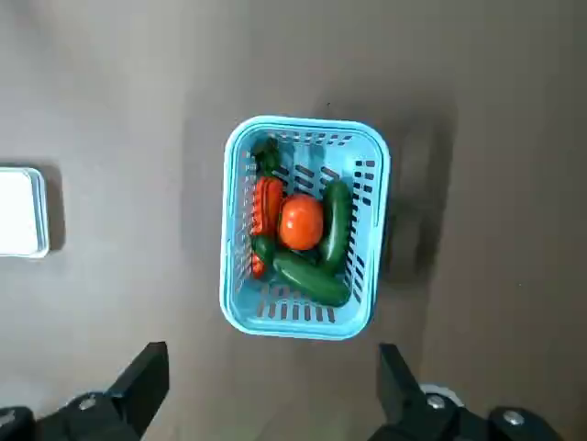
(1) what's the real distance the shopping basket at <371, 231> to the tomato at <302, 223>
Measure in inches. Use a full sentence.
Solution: The distance of the shopping basket at <371, 231> from the tomato at <302, 223> is about 4.4 inches.
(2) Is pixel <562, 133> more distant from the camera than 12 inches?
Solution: yes
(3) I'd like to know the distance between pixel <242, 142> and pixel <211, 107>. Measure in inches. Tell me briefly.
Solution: Straight-line distance, pixel <242, 142> to pixel <211, 107>: 6.5 inches.
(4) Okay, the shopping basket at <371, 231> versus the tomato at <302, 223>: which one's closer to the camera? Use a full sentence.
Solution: Looking at the shopping basket at <371, 231> and the tomato at <302, 223>, what sits nearer the lens is the shopping basket.
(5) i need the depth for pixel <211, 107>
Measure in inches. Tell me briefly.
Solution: From the lens, pixel <211, 107> is about 22.1 inches away.
